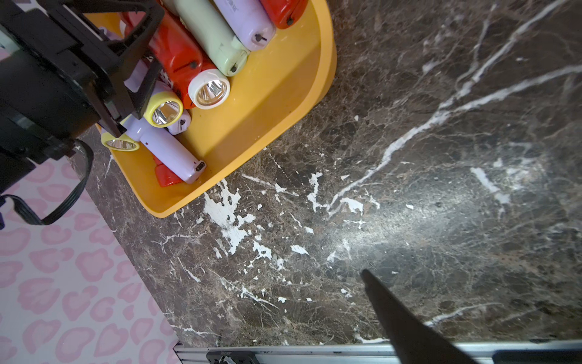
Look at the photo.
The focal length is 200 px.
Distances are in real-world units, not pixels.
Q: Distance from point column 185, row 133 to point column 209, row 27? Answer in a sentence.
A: My estimate is 162 millimetres.
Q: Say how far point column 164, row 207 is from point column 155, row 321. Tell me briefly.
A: Straight line: 495 millimetres.
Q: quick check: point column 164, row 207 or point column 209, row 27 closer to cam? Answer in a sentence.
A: Point column 209, row 27 sits closer.
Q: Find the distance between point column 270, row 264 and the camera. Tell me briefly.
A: Around 288 millimetres.
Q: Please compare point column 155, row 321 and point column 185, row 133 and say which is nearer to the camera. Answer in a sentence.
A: That would be point column 185, row 133.
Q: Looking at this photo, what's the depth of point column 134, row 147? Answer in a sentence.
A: The camera is 296 millimetres from point column 134, row 147.
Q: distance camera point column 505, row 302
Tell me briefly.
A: 182 millimetres or so.
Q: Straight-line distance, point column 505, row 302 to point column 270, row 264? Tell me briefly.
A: Close to 246 millimetres.
